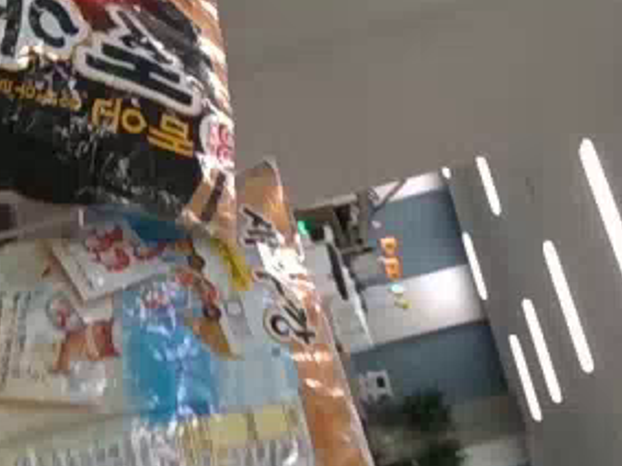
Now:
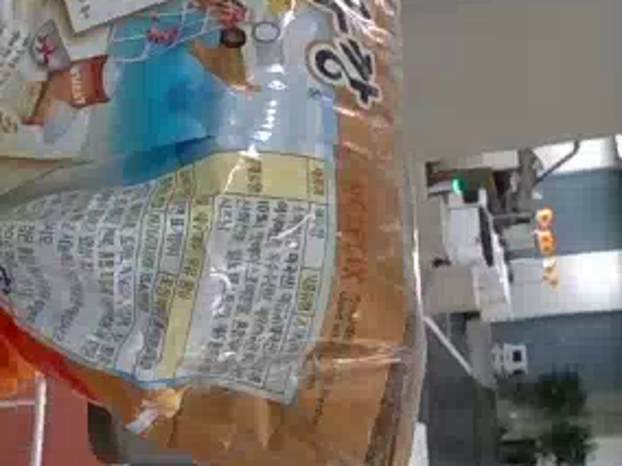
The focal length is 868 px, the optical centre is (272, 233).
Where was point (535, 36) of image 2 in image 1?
[387, 80]
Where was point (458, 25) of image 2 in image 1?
[316, 77]
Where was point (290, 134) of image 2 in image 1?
moved
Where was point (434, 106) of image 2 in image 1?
[297, 156]
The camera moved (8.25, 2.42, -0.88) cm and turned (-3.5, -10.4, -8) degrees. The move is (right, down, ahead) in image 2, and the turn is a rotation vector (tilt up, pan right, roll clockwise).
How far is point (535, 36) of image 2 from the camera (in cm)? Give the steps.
In image 1: (387, 80)
Lens distortion: small
Corrected for the turn = (387, 80) rotated by (3.5, 10.4, 8) degrees = (581, 47)
Parallax in x = 581 − 535 = 46 px
Pixels from centre = 581 − 272 = 309 px
Depth = (focal length × move right − pixels from centre × move ahead) / parallax = (868 × 8.25 − 309 × (-0.88)) / 46 = (7161 − (-271.92)) / 46 = 7432.92 / 46 = 161.6 cm
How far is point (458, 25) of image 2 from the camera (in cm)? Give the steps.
In image 1: (316, 77)
Lens distortion: small
Corrected for the turn = (316, 77) rotated by (3.5, 10.4, 8) degrees = (505, 36)
Parallax in x = 505 − 458 = 47 px
Pixels from centre = 505 − 272 = 233 px
Depth = (focal length × move right − pixels from centre × move ahead) / parallax = (868 × 8.25 − 233 × (-0.88)) / 47 = (7161 − (-205.04)) / 47 = 7366.04 / 47 = 156.7 cm
